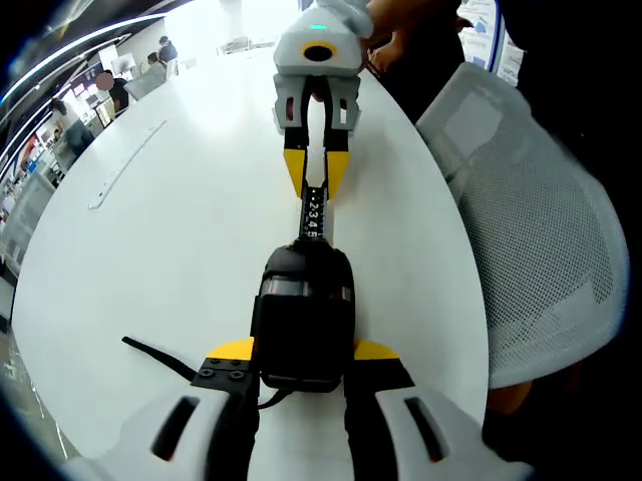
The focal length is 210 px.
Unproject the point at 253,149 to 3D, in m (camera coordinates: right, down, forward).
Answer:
(-0.086, -0.136, 0.278)

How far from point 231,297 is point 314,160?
0.635 feet

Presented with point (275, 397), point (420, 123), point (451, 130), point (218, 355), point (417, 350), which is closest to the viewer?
point (218, 355)

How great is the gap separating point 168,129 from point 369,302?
1.722 feet

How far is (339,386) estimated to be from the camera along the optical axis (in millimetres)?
133

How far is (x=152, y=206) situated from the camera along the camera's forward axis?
22.7cm

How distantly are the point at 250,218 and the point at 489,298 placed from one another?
0.29 meters

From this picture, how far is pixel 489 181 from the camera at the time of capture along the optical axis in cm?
21.4

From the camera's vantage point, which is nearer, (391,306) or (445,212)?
(391,306)

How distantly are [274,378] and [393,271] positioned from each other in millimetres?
141

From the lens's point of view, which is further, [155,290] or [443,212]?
[443,212]

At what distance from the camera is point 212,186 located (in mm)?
240

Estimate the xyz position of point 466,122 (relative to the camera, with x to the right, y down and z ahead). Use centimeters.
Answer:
(26.6, -20.9, 24.9)

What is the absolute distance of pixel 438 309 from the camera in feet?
0.54

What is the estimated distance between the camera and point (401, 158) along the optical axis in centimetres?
27.3

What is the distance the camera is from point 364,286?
17.7 centimetres

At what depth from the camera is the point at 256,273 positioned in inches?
7.16

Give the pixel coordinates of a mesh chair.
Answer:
(532, 242)
